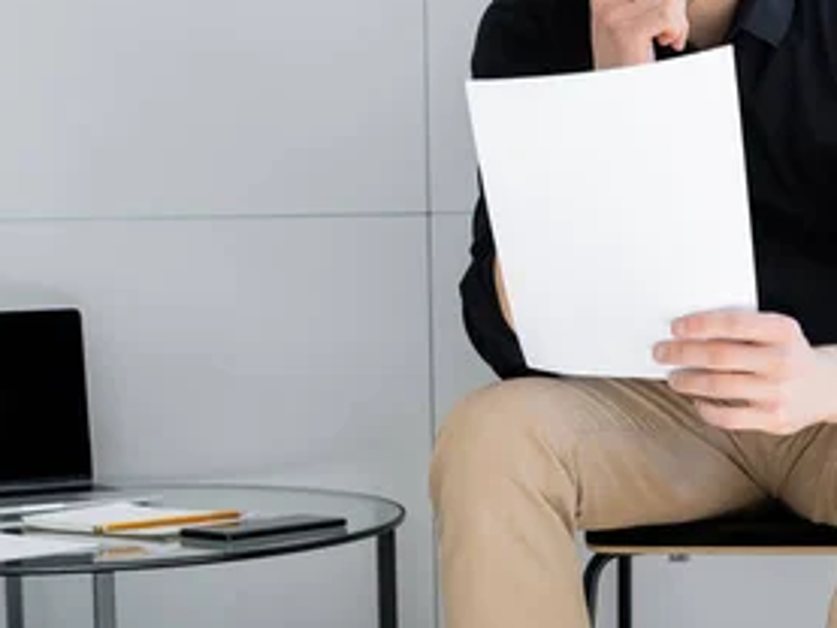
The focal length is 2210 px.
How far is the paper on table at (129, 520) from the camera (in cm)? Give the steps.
Edges: (22, 518), (237, 518)
Actual size ≈ 22.7 cm
Size in pixels = 237 - 22 = 215 px
Depth = focal length * actual size / size in pixels = 2210 * 22.7 / 215 = 233.3 cm
